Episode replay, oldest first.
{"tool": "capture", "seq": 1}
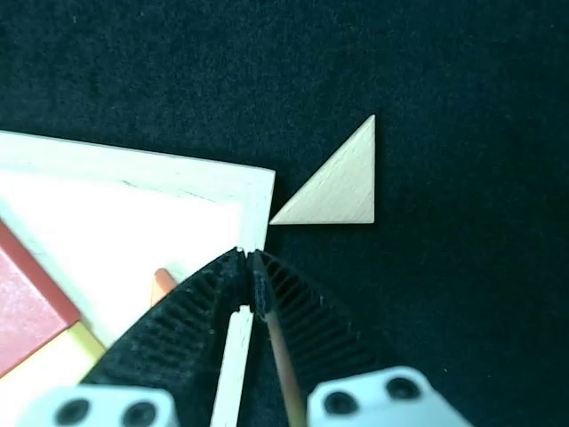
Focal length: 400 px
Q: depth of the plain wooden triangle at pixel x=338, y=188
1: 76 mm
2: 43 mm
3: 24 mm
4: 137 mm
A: 4
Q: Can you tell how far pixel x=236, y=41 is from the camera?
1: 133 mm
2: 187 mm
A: 1
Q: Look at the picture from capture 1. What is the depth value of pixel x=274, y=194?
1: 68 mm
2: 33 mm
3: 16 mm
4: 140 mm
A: 4
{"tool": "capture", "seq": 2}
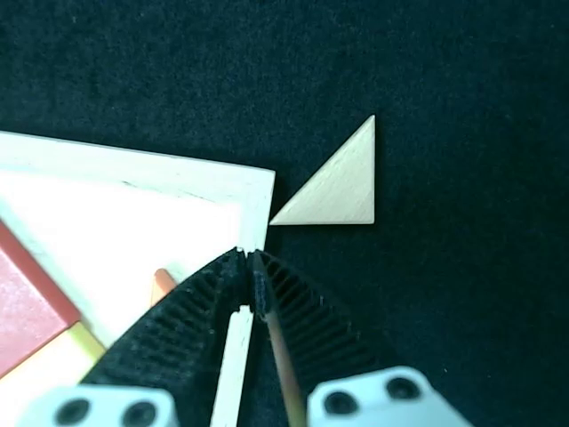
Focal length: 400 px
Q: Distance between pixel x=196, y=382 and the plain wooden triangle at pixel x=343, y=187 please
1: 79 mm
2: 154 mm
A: 1
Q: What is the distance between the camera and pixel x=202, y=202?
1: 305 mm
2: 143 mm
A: 2
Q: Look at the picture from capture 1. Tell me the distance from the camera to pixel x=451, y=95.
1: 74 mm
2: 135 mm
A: 2
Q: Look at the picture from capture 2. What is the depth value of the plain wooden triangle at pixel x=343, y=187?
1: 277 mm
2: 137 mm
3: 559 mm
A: 2
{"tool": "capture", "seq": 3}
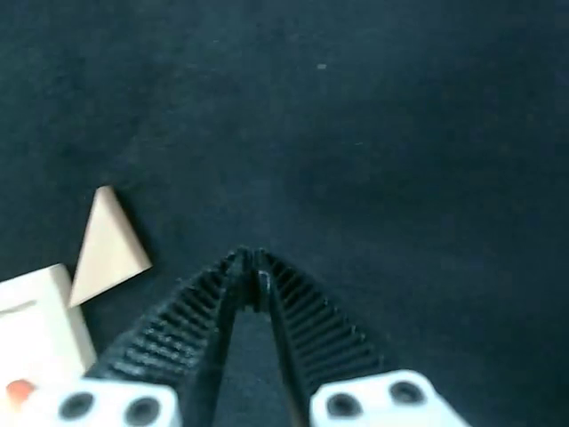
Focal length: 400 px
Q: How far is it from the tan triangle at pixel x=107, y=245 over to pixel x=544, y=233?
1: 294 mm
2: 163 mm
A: 2
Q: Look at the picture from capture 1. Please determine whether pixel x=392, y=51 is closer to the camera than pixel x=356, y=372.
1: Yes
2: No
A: 2
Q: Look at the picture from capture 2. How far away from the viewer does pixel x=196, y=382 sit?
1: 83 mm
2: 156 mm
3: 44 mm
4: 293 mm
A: 1
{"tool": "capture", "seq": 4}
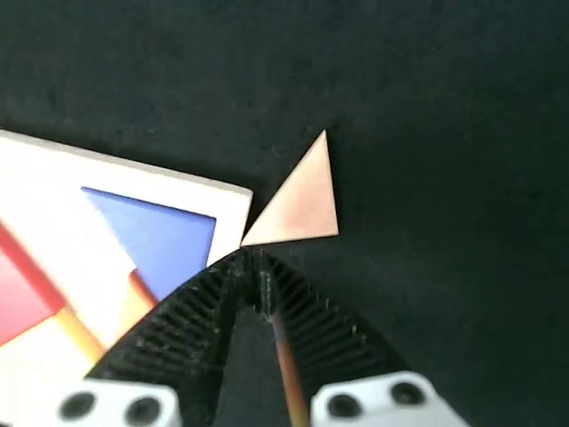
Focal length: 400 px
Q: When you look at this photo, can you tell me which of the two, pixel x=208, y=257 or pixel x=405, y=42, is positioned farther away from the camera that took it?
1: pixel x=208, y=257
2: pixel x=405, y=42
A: 1
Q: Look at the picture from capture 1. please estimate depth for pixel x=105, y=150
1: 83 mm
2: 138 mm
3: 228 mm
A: 2
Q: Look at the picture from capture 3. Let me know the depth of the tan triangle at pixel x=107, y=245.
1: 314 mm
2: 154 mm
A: 2
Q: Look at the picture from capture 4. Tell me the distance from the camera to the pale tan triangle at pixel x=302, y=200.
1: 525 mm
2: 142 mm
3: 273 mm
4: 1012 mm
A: 2
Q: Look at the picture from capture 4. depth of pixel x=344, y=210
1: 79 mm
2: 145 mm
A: 2
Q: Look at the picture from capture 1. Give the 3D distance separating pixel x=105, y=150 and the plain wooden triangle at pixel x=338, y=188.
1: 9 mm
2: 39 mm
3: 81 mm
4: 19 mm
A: 3
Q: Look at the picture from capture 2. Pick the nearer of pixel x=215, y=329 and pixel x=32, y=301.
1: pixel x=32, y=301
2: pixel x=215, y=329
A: 2
